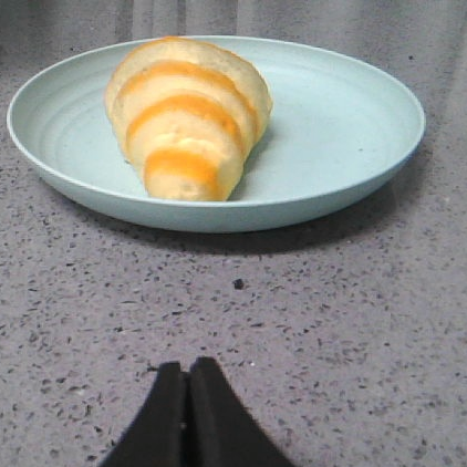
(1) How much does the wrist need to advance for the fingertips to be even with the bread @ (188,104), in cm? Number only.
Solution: 14.2
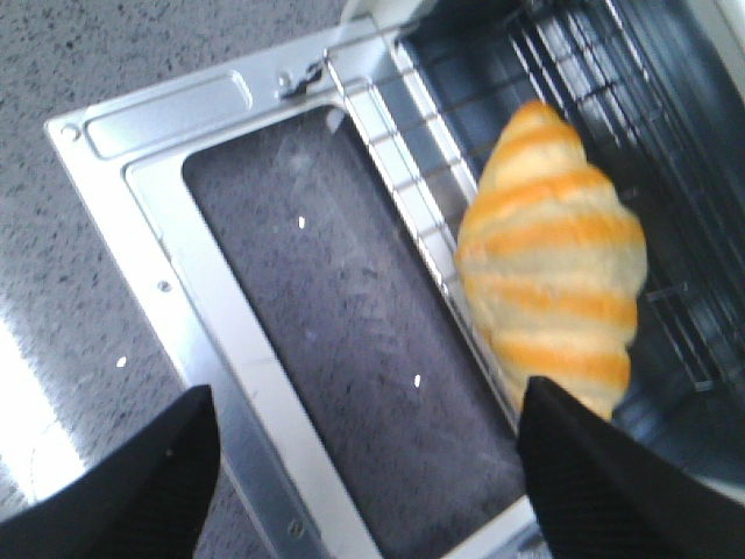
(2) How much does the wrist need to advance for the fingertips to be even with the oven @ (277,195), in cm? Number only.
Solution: 20.1
